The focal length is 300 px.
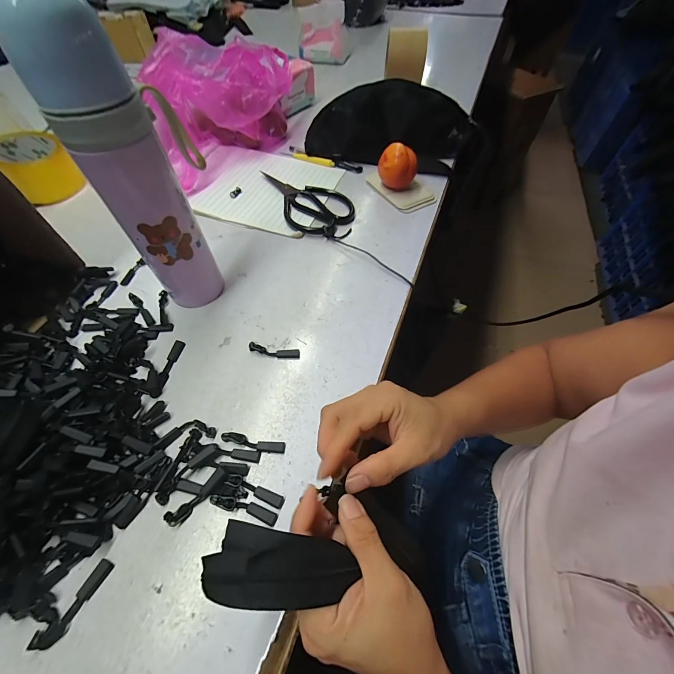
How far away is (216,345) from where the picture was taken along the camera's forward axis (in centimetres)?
32.8

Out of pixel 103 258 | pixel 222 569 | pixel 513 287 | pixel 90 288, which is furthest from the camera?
pixel 513 287

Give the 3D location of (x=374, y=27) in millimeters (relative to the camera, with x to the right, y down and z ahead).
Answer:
(126, -1032, 1011)

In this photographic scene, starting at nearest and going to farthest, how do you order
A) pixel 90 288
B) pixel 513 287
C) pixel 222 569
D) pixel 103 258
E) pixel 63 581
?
pixel 222 569 → pixel 63 581 → pixel 90 288 → pixel 103 258 → pixel 513 287

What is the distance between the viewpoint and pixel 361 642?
0.518 ft

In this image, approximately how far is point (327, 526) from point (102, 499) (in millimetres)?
188

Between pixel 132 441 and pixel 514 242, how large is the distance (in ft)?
6.49

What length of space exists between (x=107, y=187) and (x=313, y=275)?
213 millimetres

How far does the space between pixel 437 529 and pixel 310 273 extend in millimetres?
321

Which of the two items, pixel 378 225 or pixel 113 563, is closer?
pixel 113 563

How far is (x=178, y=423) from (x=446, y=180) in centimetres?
52.1

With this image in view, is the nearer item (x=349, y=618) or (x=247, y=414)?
(x=349, y=618)

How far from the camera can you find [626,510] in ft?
0.59

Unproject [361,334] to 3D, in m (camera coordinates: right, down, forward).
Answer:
(0.027, -0.003, 0.334)

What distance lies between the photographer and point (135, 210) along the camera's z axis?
0.840ft

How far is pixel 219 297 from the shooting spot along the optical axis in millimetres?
366

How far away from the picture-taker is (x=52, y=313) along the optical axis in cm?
34.0

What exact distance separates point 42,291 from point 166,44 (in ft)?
1.24

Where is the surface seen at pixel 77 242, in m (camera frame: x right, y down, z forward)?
(-0.434, -0.158, 0.508)

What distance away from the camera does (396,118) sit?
1.709 feet

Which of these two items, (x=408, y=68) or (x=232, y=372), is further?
(x=408, y=68)

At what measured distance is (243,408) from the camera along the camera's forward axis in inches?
11.37

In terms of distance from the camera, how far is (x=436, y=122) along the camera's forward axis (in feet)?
1.70
